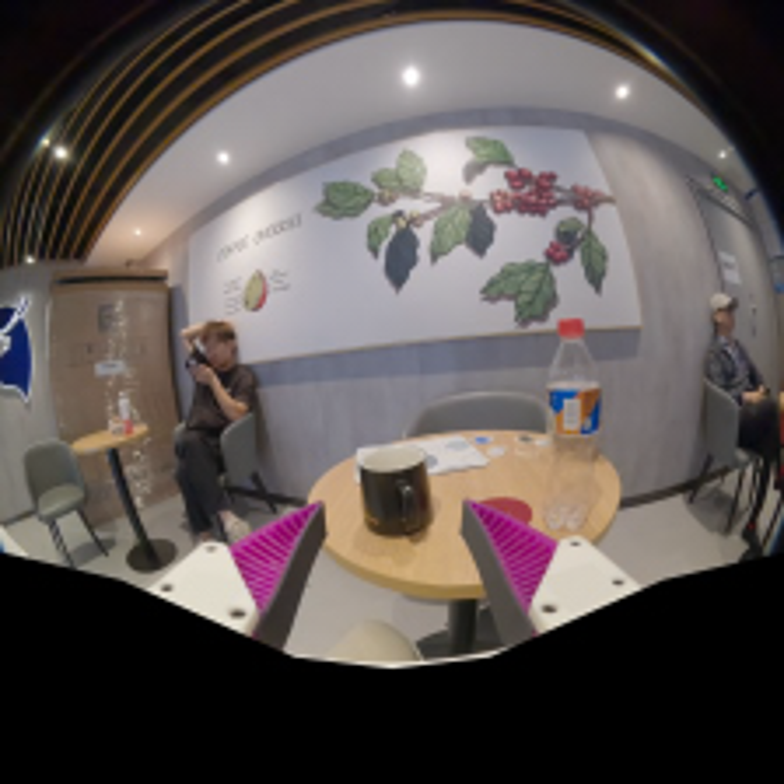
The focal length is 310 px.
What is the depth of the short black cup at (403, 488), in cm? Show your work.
Real span ≈ 8.4 cm
Endpoints: (362, 488), (428, 488)
Span in pixels = 428 − 362 = 66 px
Distance from the camera = focal length × real span / span in pixels = 310 × 8.4 / 66 = 39.5 cm
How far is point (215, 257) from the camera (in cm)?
185.7
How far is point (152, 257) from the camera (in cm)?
218.8
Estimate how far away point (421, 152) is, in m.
1.268
